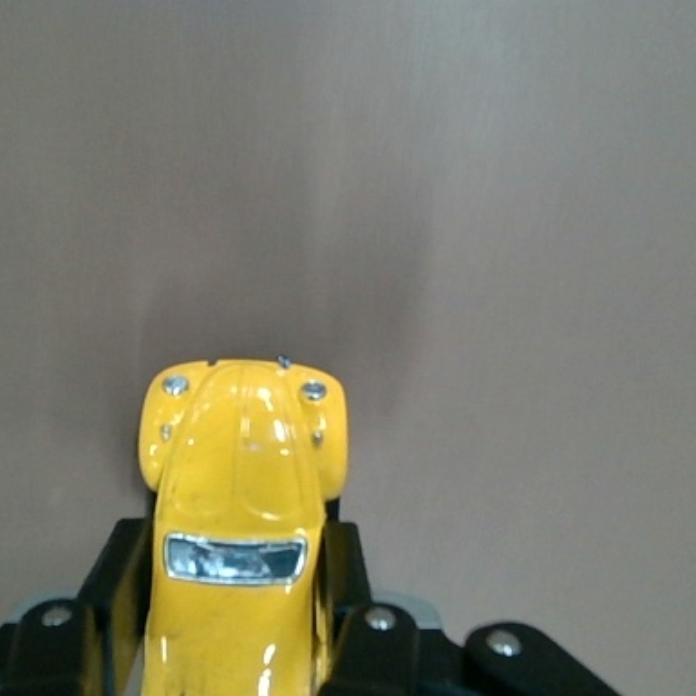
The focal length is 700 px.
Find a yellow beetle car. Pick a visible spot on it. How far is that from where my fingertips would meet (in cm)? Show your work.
Where the fingertips would meet: pixel (240, 561), depth ≈ 16.4 cm
Yellow beetle car: pixel (243, 438), depth ≈ 14.5 cm
Forward = object depth - fingertip depth = 14.5 - 16.4 = -1.9 cm
Right of the fingertips ≈ 0.2 cm
Down from the fingertips ≈ -3.2 cm
Distance = √(forward² + right² + down²) = √((-1.9)² + 0.2² + (-3.2)²) = 3.7 cm
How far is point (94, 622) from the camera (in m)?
0.12
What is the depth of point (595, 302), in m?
0.17
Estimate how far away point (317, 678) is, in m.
0.15
